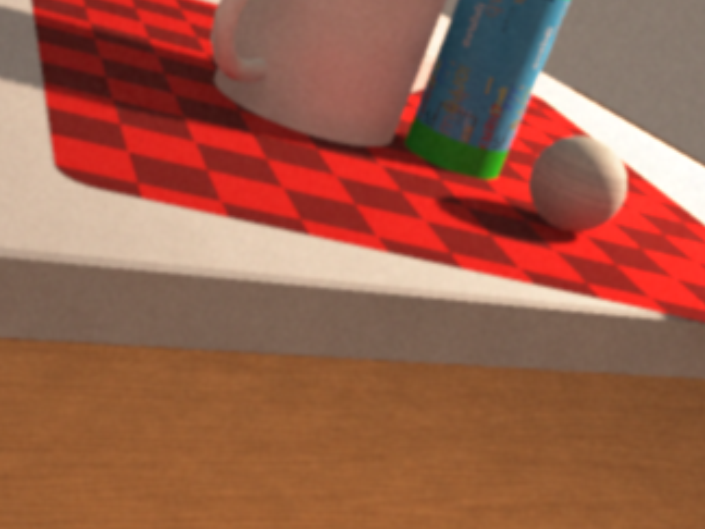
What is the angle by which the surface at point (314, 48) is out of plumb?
1 degree.
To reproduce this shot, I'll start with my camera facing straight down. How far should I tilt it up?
70 degrees.
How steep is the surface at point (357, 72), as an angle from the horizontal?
89 degrees.
